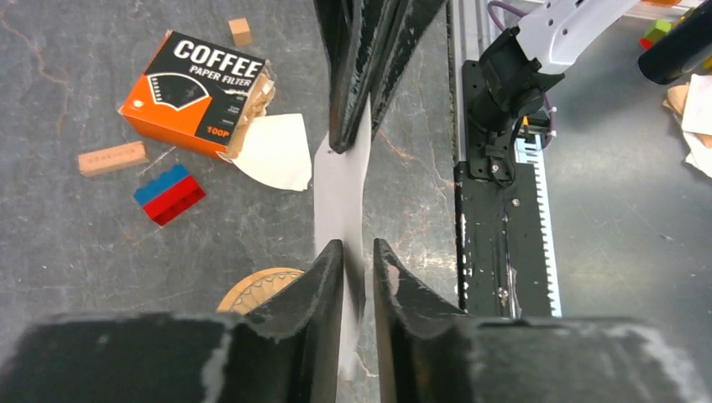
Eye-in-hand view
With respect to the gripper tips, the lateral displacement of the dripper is 9.8 cm left.
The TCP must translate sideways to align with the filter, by 0.6 cm left.
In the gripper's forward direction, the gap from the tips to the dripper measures 7.0 cm.
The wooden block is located 42.6 cm from the end effector's fingertips.
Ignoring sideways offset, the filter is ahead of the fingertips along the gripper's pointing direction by 1.5 cm.
